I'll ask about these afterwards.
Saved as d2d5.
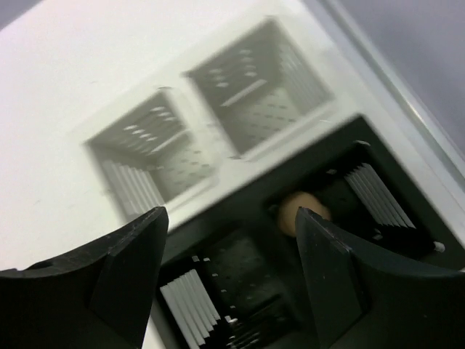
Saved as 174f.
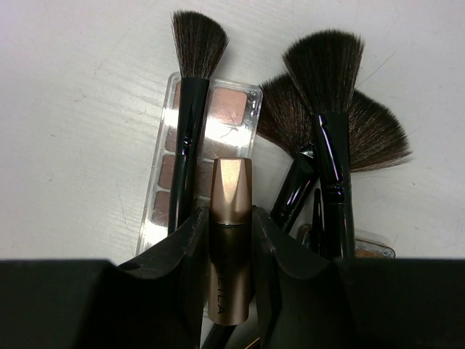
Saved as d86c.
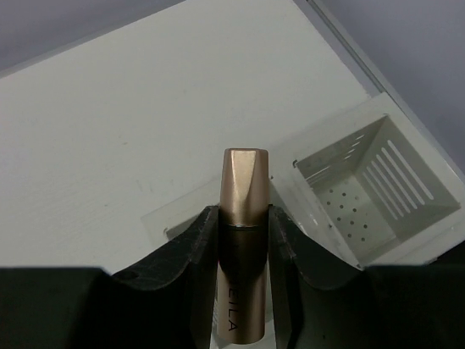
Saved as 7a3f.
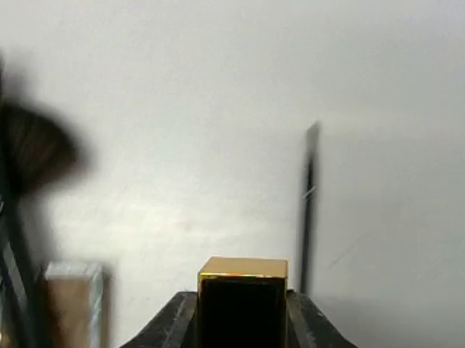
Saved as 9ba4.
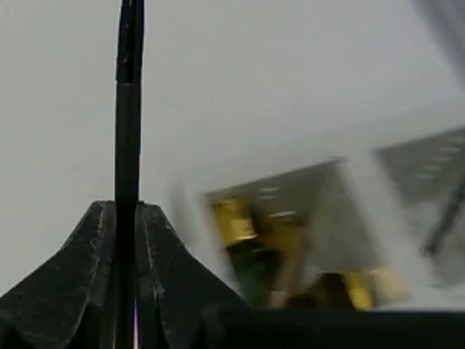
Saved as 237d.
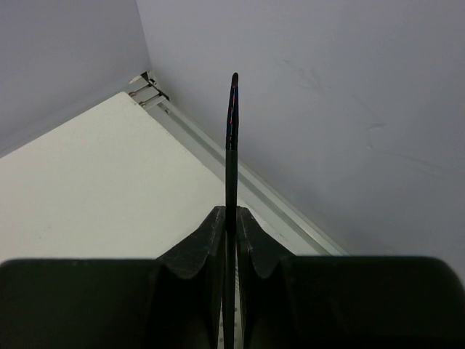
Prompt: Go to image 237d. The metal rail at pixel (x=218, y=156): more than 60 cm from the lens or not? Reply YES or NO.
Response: NO

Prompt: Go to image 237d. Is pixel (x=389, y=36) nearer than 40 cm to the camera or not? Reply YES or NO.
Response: YES

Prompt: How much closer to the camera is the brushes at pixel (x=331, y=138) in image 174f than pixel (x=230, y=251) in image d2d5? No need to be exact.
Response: 14 cm

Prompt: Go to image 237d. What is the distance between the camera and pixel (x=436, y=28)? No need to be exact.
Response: ~17 cm

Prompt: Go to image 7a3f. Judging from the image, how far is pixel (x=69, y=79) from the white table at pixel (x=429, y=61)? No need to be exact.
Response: ~19 cm

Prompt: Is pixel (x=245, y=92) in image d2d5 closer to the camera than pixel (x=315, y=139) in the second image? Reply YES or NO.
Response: NO

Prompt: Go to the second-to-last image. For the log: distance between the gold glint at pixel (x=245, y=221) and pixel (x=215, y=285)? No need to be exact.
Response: ~23 cm

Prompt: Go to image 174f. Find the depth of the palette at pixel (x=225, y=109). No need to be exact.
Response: ~16 cm

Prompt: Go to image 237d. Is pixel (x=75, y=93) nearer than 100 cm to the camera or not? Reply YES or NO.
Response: YES

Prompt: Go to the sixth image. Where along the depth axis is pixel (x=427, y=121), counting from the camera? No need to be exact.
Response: ~20 cm

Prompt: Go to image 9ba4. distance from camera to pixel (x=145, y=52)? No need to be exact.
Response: ~49 cm

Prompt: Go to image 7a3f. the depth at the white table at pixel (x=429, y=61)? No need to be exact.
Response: ~29 cm

